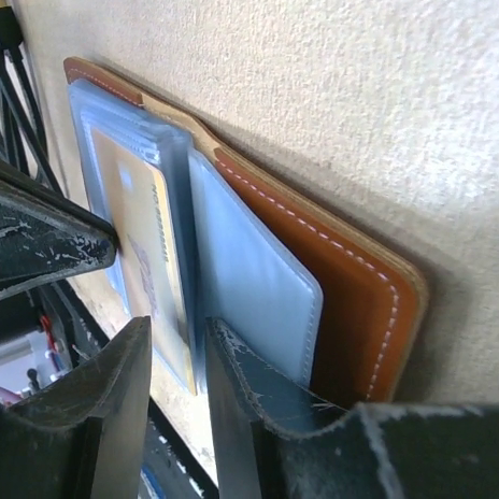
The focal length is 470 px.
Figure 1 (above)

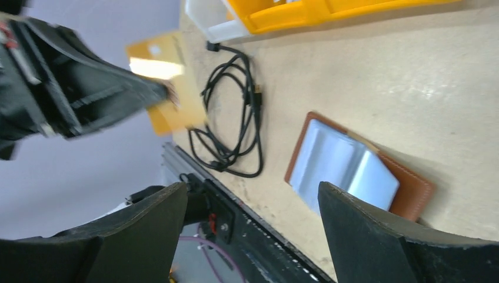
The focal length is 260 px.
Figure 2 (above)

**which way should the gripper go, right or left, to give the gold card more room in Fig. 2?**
Right.

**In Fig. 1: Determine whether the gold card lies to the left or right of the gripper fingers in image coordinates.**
Left.

